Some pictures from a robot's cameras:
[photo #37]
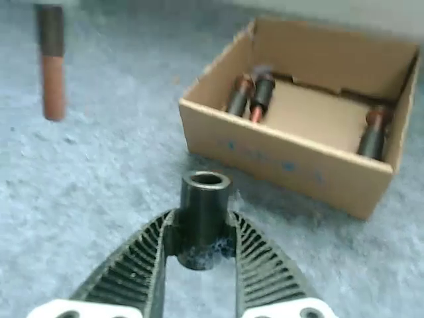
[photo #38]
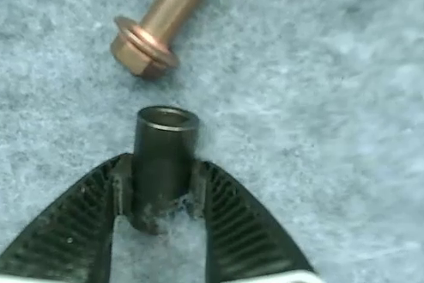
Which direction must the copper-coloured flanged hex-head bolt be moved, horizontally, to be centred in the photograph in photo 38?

Right

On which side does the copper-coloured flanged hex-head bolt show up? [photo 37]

Right

